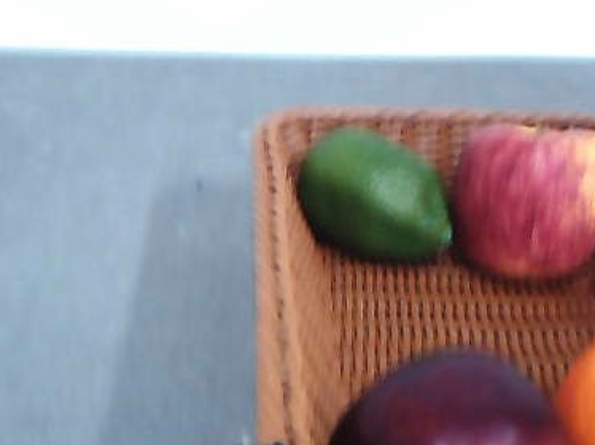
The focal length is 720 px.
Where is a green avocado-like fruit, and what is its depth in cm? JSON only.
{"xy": [369, 194], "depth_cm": 34.1}
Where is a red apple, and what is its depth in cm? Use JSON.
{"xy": [533, 189], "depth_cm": 31.8}
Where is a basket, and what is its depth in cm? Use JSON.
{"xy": [342, 318], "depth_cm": 32.9}
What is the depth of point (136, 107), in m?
0.576
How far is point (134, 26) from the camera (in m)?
0.678
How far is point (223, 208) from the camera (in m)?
0.437
